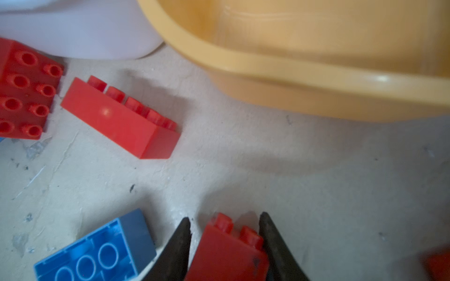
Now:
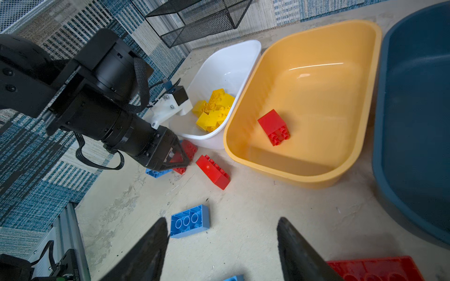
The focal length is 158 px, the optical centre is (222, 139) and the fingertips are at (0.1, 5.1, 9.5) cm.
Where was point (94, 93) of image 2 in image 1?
out of view
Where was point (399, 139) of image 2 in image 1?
out of view
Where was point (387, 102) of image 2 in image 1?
out of view
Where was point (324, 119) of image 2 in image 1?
out of view
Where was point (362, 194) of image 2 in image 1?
out of view
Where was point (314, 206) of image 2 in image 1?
[381, 153]
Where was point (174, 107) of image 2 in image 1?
out of view
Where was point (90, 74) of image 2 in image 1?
out of view
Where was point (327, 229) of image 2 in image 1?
[411, 193]
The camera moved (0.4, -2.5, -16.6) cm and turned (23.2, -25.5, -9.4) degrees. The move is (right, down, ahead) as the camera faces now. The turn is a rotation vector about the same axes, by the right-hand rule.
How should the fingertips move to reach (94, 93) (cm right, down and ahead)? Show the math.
In image 1: out of view, so can't triangulate
Depth ≈ 19.7 cm
Right of the camera ≈ -16.0 cm
Down from the camera ≈ -5.3 cm
From the fingertips = (right, down, depth) - fingertips = (-16.0, -5.3, 19.7) - (0.1, 5.1, 9.5) = (-16.1, -10.4, 10.2) cm
Between the fingers? no
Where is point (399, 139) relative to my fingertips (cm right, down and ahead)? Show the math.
In image 1: out of view, so can't triangulate
Depth ≈ 18.3 cm
Right of the camera = (x - centre x) * depth / focal length = (399 - 222) * 18.3 / 158 = 20.5 cm
Down from the camera = (y - centre y) * depth / focal length = (139 - 139) * 18.3 / 158 = 0.0 cm
From the fingertips = (right, down, depth) - fingertips = (20.5, 0.0, 18.3) - (0.1, 5.1, 9.5) = (20.4, -5.1, 8.8) cm
Between the fingers? no
